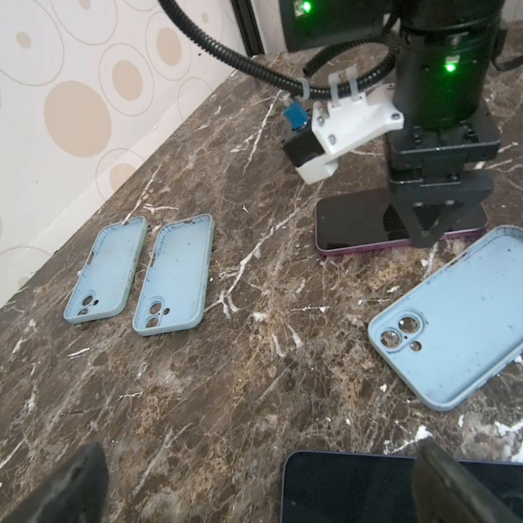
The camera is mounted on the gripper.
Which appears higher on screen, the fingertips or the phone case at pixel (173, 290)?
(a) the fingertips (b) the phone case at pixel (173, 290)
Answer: b
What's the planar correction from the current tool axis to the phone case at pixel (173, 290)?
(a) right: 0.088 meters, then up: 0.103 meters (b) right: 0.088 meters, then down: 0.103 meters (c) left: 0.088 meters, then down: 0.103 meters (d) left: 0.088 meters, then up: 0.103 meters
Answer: c
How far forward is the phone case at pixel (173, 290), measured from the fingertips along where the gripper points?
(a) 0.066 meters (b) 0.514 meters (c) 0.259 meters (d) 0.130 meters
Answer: c
